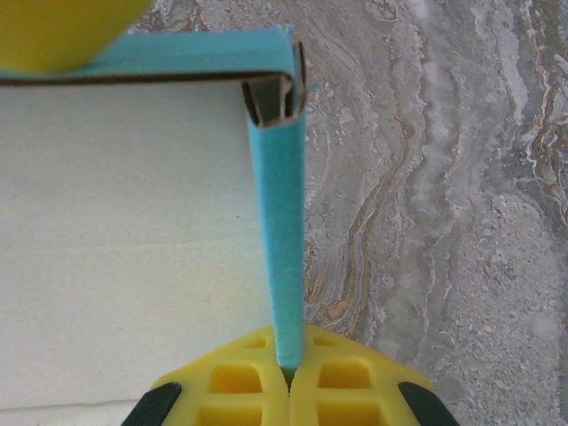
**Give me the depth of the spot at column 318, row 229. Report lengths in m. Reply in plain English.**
The spot at column 318, row 229 appears at a camera distance of 0.165 meters.

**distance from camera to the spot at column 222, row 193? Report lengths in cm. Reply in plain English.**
From the viewpoint of this photo, the spot at column 222, row 193 is 7.0 centimeters away.

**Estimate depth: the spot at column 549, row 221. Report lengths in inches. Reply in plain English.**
The camera is separated from the spot at column 549, row 221 by 6.8 inches.

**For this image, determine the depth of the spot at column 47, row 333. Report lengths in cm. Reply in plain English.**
Measured from the camera, the spot at column 47, row 333 is 10.2 centimeters away.

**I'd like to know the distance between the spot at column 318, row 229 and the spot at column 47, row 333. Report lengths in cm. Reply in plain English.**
The 3D distance between the spot at column 318, row 229 and the spot at column 47, row 333 comes to 11.0 centimeters.

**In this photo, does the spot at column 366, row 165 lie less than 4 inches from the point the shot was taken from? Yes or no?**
no

